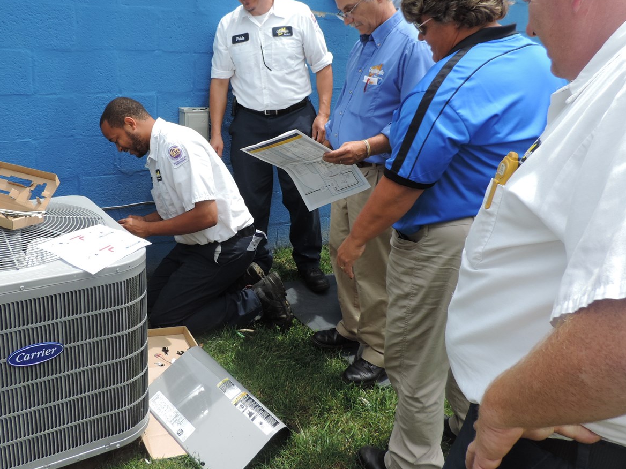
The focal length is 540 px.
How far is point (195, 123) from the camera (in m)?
3.738
